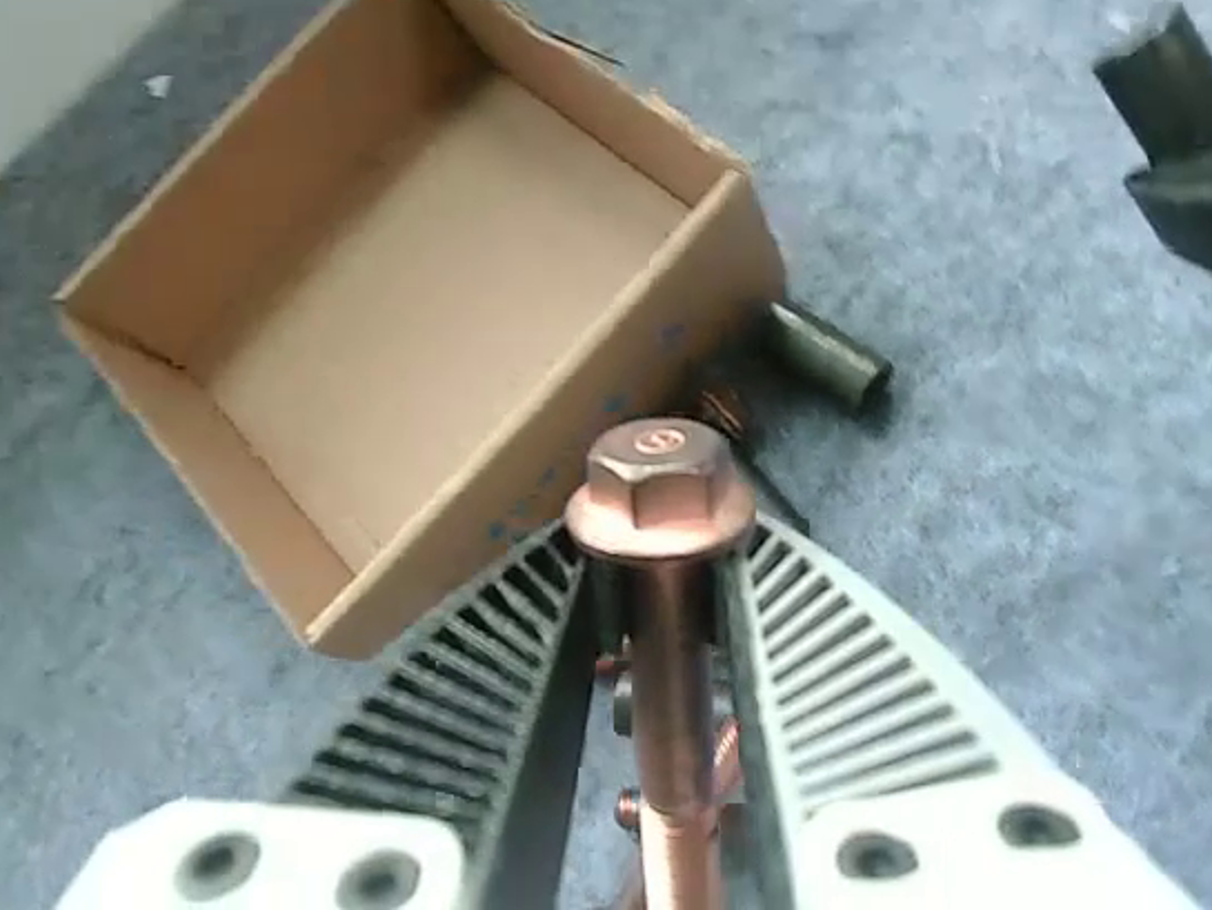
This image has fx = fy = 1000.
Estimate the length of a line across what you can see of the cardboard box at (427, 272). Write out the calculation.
Physical size ≈ 15.7 cm
Edge pixels: (198, 497), (619, 84)
Size in pixels = √((619 - 198)² + (497 - 84)²) = 590 px
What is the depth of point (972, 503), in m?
0.252
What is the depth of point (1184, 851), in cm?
21.3
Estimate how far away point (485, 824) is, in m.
0.081
